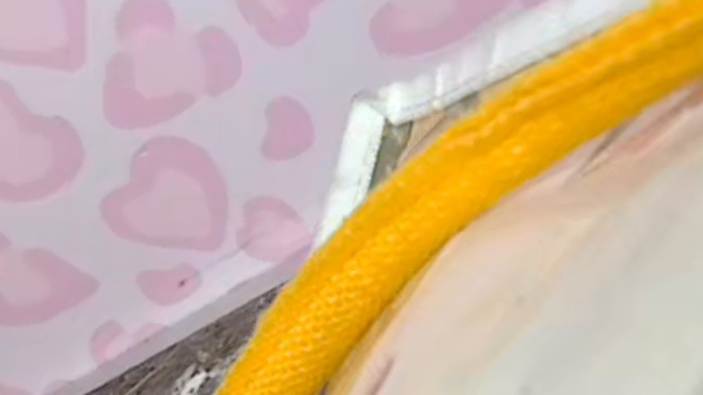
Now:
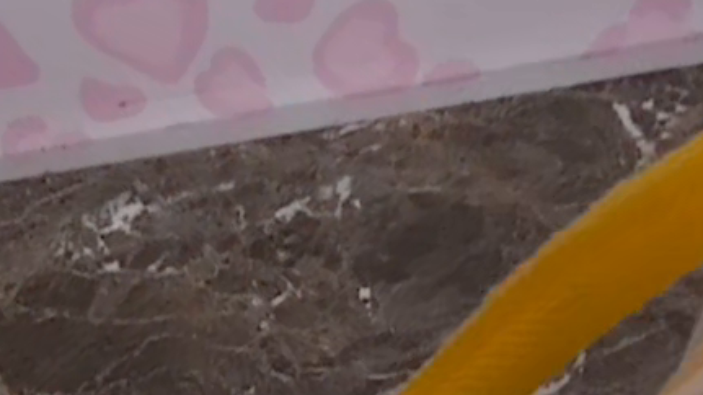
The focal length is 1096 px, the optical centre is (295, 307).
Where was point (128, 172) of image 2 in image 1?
[191, 345]
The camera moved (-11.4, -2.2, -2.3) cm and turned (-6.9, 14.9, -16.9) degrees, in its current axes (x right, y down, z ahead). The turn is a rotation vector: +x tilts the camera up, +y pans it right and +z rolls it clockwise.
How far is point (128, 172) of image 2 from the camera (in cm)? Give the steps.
Match in image 1: (191, 345)
Lens distortion: small, but non-square pixels can throw off triangulation
Depth by eye ≈ 60.4 cm
